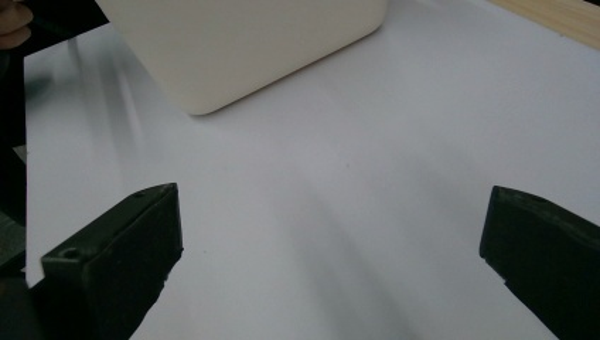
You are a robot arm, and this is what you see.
In camera coordinates, the point at (297,99) has a depth of 29.5 cm.
The point at (487,36) lies at a distance from the point at (101,115) of about 41.1 cm.
The z-distance from the camera to the point at (74,57) is 41.0 cm.
The z-distance from the camera to the point at (245,255) is 21.6 cm.
